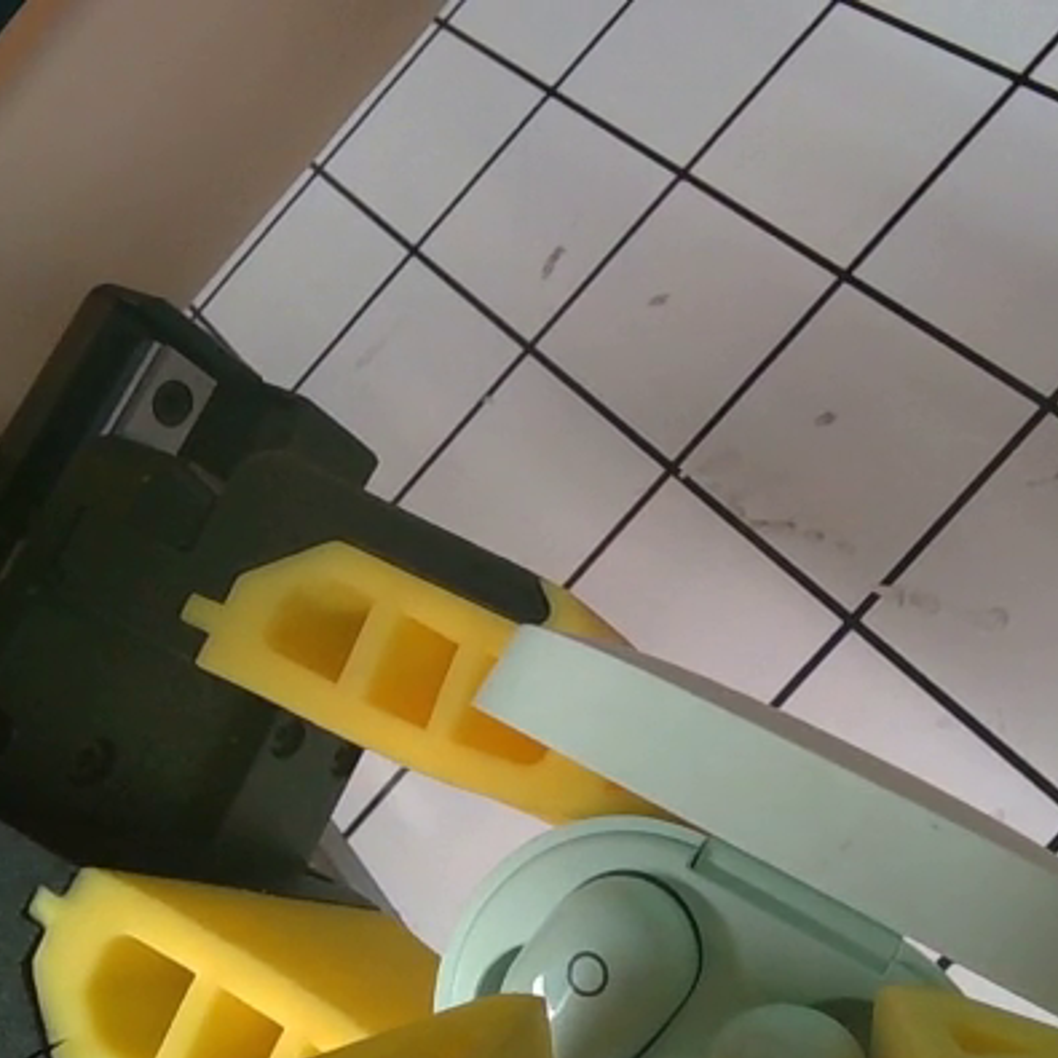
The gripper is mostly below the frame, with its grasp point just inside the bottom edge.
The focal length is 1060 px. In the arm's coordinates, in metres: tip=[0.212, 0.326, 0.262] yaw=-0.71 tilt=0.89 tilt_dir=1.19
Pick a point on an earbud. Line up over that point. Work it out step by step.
Earbud: pixel (617, 957)
Going straight down, the gripper lands at: (713, 1044)
Gap right in the picture ≈ -0.009 m
Gap up in the picture ≈ 0.007 m
Picture right, in the arm's axes = (cos(yaw), sin(yaw)) = (cos(-0.71), sin(-0.71)) = (0.758, -0.652)
Picture up, in the arm's axes = (-sin(yaw), cos(yaw)) = (0.652, 0.758)
Move = gap right * picture right + gap up * picture up = -0.009 * (0.758, -0.652) + 0.007 * (0.652, 0.758) = (-0.002, 0.011) m
Goal = tip + move = (0.212, 0.326) + (-0.002, 0.011) = (0.210, 0.337) m
Distance to move = sqrt((-0.002)^2 + 0.011^2) = 0.011 m
Already lined up (within 0.02 m)? 0.011 < 0.02, so yes
